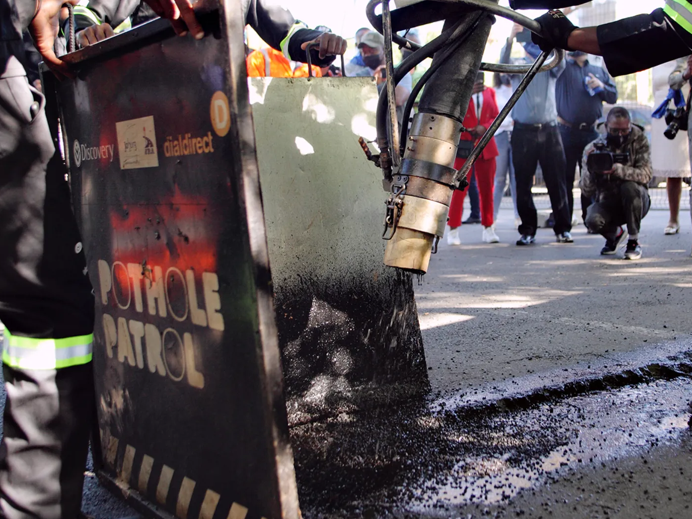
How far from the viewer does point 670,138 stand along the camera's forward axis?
7801 millimetres

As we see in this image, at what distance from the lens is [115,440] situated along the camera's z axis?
8.26ft

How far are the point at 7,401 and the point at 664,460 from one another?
1.84 metres

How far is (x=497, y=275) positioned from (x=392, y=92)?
4.20 meters

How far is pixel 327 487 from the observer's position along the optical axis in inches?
98.0

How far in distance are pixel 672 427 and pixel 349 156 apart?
4.97 ft

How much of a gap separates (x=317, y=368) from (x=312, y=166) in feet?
2.44

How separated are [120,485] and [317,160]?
1277 mm

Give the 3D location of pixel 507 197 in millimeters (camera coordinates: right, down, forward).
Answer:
(3501, -1341, 17681)

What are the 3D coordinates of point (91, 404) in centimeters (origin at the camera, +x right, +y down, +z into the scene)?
(-62, 36, 217)

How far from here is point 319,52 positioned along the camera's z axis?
3.31m

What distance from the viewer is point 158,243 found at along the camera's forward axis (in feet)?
6.90

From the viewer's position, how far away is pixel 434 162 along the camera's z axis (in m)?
2.69

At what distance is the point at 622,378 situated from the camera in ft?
11.2

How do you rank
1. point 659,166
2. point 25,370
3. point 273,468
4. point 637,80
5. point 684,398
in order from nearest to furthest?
1. point 273,468
2. point 25,370
3. point 684,398
4. point 659,166
5. point 637,80

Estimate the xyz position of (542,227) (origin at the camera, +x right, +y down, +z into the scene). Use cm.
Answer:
(262, -43, 1083)

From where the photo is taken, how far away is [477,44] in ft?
9.13

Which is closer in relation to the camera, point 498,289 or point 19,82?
point 19,82

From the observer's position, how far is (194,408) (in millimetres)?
2027

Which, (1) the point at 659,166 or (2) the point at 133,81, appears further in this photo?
(1) the point at 659,166

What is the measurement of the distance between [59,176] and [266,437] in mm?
850

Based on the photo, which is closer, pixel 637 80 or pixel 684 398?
pixel 684 398

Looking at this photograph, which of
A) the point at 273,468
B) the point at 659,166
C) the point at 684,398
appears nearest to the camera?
the point at 273,468
